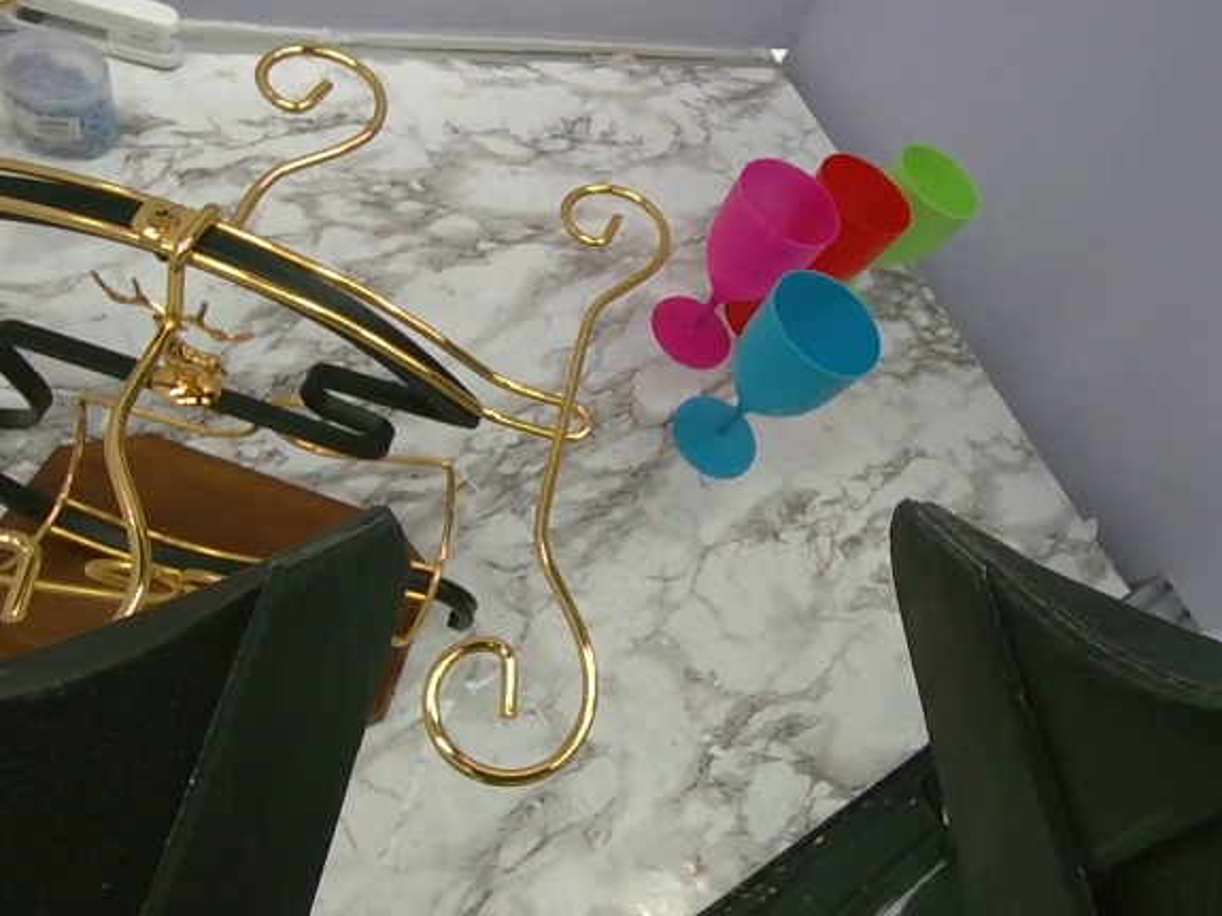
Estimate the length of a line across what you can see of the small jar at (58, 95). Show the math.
Actual size: about 7.6 cm
Edge pixels: (58, 35), (58, 156)
Apparent size = 156 - 35 = 121 px
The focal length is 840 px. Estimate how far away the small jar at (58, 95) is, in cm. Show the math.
Distance = focal length * actual size / apparent size = 840 * 7.6 / 121 = 52.8 cm
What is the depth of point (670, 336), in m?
0.701
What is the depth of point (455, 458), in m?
0.562
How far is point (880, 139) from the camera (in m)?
0.966
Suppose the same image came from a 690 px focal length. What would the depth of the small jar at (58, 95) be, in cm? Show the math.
Distance = focal length * actual size / apparent size = 690 * 7.6 / 121 = 43.3 cm
